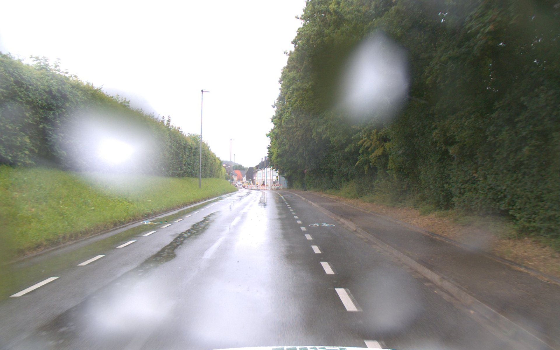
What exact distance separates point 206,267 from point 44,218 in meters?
5.20

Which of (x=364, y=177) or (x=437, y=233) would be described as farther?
(x=364, y=177)

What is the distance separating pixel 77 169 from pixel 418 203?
13.8 m

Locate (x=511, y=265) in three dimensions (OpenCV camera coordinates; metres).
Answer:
(3.69, 1.45, 7.67)

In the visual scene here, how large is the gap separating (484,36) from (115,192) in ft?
48.9

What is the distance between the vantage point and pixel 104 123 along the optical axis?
2134 cm

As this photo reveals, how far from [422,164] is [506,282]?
32.3ft

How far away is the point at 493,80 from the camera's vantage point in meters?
12.5

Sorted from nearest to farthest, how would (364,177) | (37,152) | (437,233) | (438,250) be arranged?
(438,250)
(437,233)
(37,152)
(364,177)

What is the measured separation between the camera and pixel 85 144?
1922 centimetres

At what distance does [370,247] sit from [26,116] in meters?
11.7

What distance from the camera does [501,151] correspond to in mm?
9512

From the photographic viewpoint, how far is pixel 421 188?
1852cm

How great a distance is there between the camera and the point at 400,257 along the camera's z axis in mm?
8689

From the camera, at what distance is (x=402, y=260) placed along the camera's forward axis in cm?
847

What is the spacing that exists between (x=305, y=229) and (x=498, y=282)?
7504 millimetres

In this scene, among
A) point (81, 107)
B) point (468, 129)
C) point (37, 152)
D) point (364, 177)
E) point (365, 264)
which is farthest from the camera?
point (364, 177)

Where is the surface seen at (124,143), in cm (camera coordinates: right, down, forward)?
(-874, -147, 2581)

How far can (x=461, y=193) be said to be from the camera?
12571mm

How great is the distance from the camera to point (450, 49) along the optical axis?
9.52 metres

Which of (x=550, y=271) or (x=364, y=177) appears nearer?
(x=550, y=271)

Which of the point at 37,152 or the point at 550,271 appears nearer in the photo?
the point at 550,271

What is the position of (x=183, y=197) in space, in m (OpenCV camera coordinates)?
(-5.63, 1.35, 26.20)
